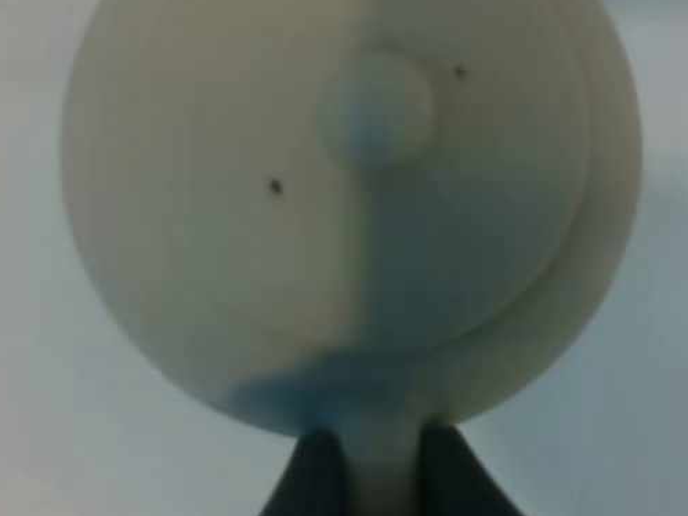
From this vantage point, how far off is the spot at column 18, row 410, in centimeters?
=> Approximately 24.3 centimeters.
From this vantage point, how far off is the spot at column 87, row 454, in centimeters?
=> Approximately 24.5 centimeters.
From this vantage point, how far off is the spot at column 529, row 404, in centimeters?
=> Approximately 26.9 centimeters.
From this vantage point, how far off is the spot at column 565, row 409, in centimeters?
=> Approximately 27.1 centimeters.
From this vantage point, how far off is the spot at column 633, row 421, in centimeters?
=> Approximately 27.4 centimeters.
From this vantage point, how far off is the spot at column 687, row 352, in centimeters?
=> Approximately 27.8 centimeters.
